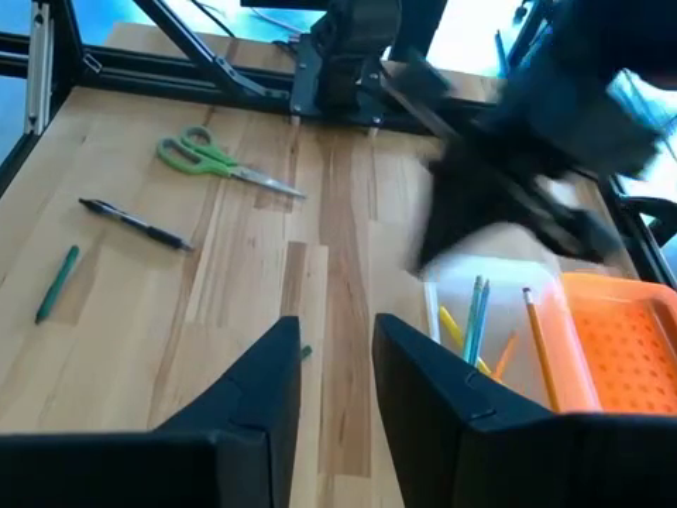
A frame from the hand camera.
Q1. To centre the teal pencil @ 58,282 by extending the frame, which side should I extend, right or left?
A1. left

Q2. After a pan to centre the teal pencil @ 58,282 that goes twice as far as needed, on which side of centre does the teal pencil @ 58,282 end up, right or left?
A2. right

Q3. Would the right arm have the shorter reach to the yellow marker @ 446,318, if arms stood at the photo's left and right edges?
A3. yes

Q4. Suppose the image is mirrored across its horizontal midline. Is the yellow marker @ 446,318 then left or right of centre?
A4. right

